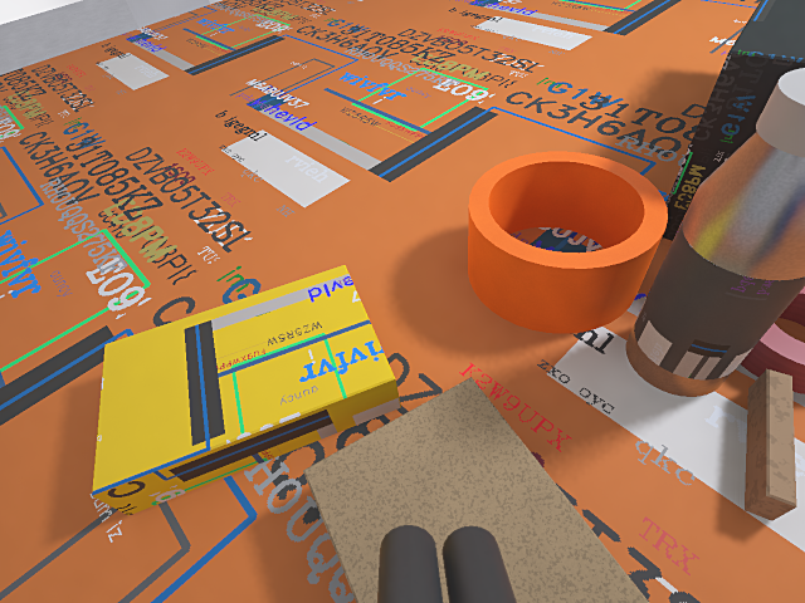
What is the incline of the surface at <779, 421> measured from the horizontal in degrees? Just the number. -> 0
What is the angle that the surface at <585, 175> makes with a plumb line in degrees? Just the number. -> 0
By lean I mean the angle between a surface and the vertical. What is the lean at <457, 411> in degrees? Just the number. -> 90
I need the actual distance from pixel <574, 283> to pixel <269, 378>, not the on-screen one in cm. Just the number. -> 14.5
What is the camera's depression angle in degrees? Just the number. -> 49
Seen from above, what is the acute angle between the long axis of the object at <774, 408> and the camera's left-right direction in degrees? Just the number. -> 63
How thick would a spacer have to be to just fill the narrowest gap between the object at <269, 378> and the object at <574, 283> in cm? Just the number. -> 6.5
